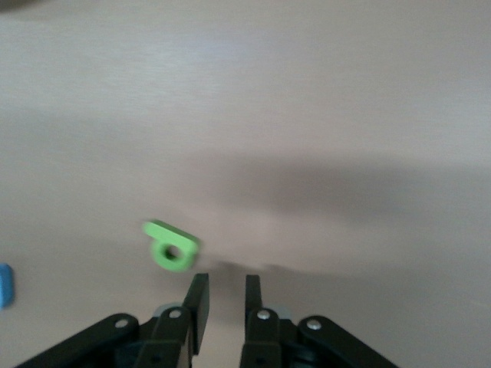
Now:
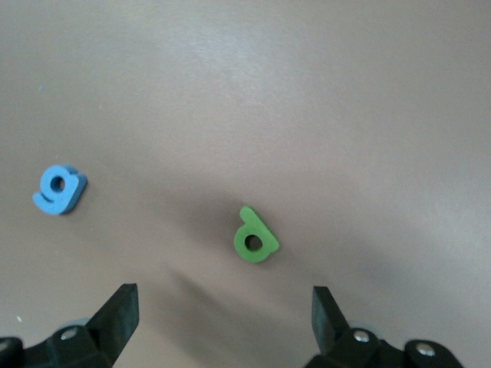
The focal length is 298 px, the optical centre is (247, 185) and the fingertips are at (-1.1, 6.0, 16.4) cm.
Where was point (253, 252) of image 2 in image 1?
[178, 260]
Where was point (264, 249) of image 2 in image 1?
[186, 253]
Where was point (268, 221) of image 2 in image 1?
[178, 226]
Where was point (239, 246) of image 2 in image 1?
[162, 261]
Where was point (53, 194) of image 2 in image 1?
out of view
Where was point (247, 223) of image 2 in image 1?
[156, 237]
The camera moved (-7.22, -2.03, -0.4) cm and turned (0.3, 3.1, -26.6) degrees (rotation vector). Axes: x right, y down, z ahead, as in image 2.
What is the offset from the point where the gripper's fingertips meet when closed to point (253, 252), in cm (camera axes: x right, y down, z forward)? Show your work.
Match in image 1: (178, 260)
Lens distortion: small
With the camera's turn undone = (178, 260) rotated by (-0.3, -3.1, 26.6) degrees = (134, 220)
Disparity in x = 134 − 253 = -119 px
Pixels from centre = 134 − 247 = -113 px
Depth = (focal length × move right − pixels from centre × move ahead) / disparity = (298 × (-7.22) − (-113) × (-0.4)) / (-119) = (-2151.56 − 45.2) / (-119) = -2196.76 / (-119) = 18.5 cm
Right of the camera = (x − centre x) × depth / focal length = (253 − 247) × 18.5 / 298 = 0.4 cm
Down from the camera = (y − centre y) × depth / focal length = (252 − 185) × 18.5 / 298 = 4.2 cm
From the fingertips = (right, down, depth) − fingertips = (0.4, 4.2, 18.5) − (-1.1, 6.0, 16.4) = (1.5, -1.8, 2.1) cm
Would the fingertips close on that exact spot? no
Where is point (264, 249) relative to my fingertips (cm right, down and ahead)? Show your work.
Match in image 1: (186, 253)
Lens distortion: small
With the camera's turn undone = (186, 253) rotated by (-0.3, -3.1, 26.6) degrees = (145, 217)
Disparity in x = 145 − 264 = -119 px
Pixels from centre = 145 − 247 = -102 px
Depth = (focal length × move right − pixels from centre × move ahead) / disparity = (298 × (-7.22) − (-102) × (-0.4)) / (-119) = (-2151.56 − 40.8) / (-119) = -2192.36 / (-119) = 18.4 cm
Right of the camera = (x − centre x) × depth / focal length = (264 − 247) × 18.4 / 298 = 1.0 cm
Down from the camera = (y − centre y) × depth / focal length = (249 − 185) × 18.4 / 298 = 4.0 cm
From the fingertips = (right, down, depth) − fingertips = (1.0, 4.0, 18.4) − (-1.1, 6.0, 16.4) = (2.1, -2.0, 2.0) cm
Would the fingertips close on that exact spot? no
